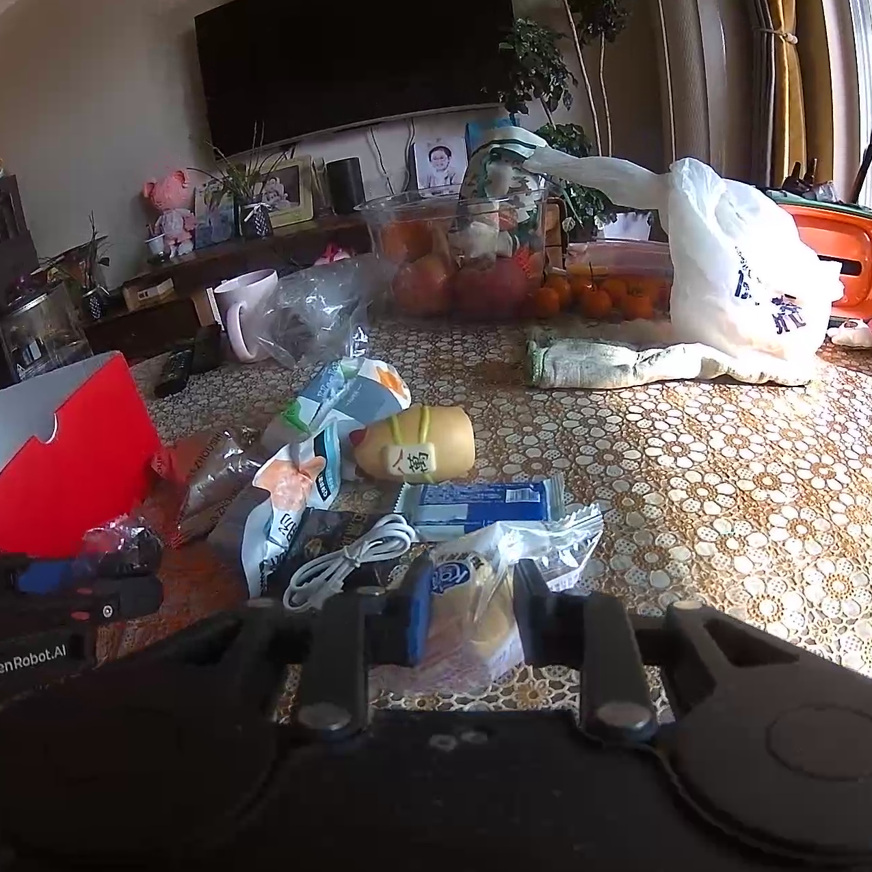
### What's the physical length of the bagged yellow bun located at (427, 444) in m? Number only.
0.074

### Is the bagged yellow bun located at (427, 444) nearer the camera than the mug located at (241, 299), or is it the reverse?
bagged yellow bun

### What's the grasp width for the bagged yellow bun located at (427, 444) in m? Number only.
0.047

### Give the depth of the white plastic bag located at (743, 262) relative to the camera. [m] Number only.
0.376

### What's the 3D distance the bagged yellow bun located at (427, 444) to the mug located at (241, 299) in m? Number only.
0.355

